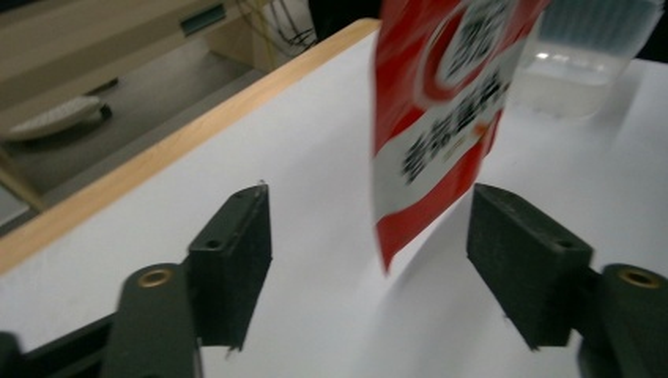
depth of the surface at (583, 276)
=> 6.7 cm.
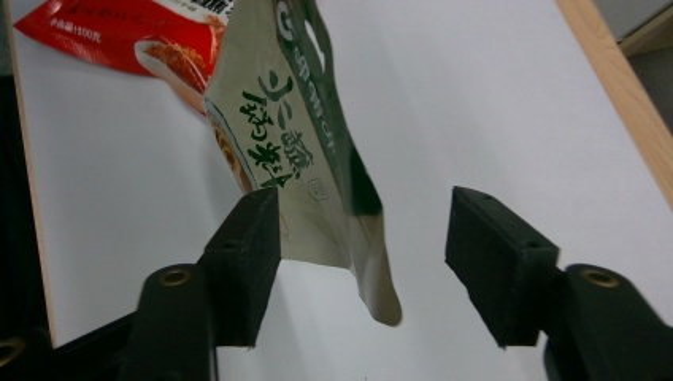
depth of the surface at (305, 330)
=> 22.4 cm.
